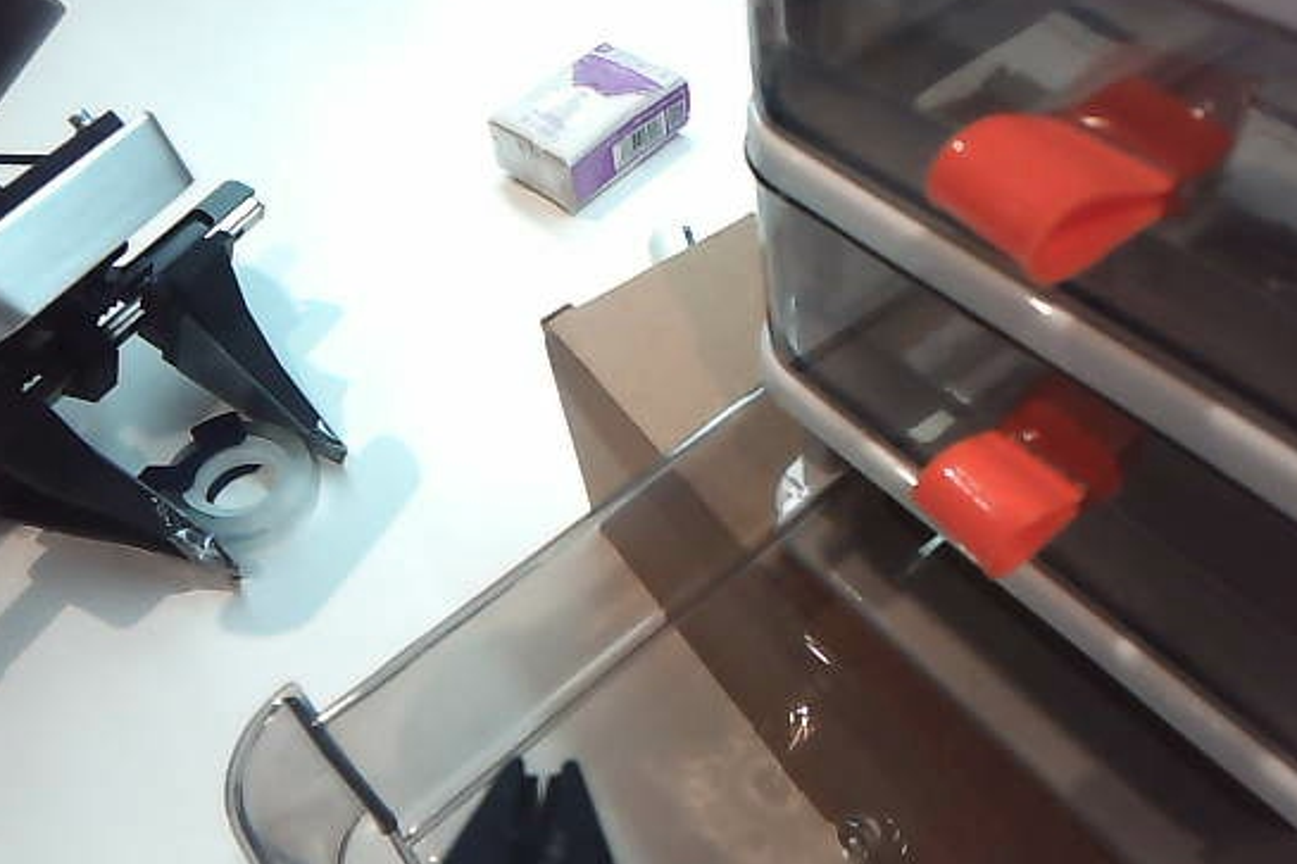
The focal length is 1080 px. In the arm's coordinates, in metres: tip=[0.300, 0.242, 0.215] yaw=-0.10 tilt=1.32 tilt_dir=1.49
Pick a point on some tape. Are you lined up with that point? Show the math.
Tape: pixel (251, 481)
Going straight down, the gripper lands: below the image
Gap right in the image: about -0.145 m
Gap up in the image: about 0.193 m
Image right, in the arm's axes = (cos(yaw), sin(yaw)) = (cos(-0.10), sin(-0.10)) = (0.995, -0.100)
Image up, in the arm's axes = (-sin(yaw), cos(yaw)) = (0.100, 0.995)
Move = gap right * image right + gap up * image up = -0.145 * (0.995, -0.100) + 0.193 * (0.100, 0.995) = (-0.125, 0.207) m
Target = tip + move = (0.300, 0.242) + (-0.125, 0.207) = (0.175, 0.449) m
Length of the move = sqrt((-0.125)^2 + 0.207^2) = 0.242 m
Lined up (within 0.02 m)? 0.242 >= 0.02, so no
